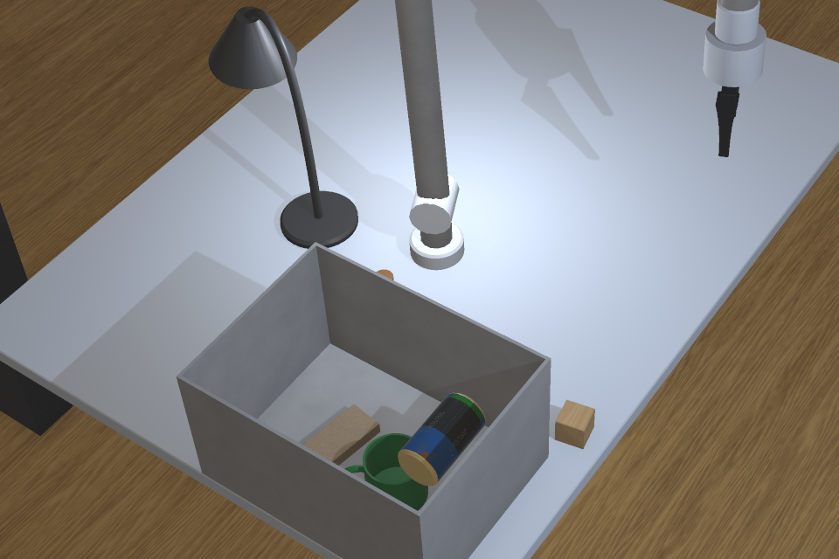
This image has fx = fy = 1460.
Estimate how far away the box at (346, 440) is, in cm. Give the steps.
Actual span ≈ 5.7 cm
Opposite edges: (331, 422), (355, 452)
Apparent span = √((355 - 331)² + (452 - 422)²) = 38 px
Distance = focal length · actual span / apparent span = 1460 · 5.7 / 38 = 219.0 cm
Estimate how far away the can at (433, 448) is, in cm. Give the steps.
Actual span ≈ 13.5 cm
Opposite edges: (410, 477), (473, 400)
Apparent span = √((473 - 410)² + (477 - 400)²) = 99 px
Distance = focal length · actual span / apparent span = 1460 · 13.5 / 99 = 199.1 cm
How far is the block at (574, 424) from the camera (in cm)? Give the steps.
Actual span ≈ 6.0 cm
Opposite edges: (568, 444), (581, 404)
Apparent span = √((581 - 568)² + (444 - 404)²) = 42 px
Distance = focal length · actual span / apparent span = 1460 · 6.0 / 42 = 208.6 cm
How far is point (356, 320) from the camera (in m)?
2.176
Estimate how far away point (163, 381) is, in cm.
223.5
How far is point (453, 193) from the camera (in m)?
2.301
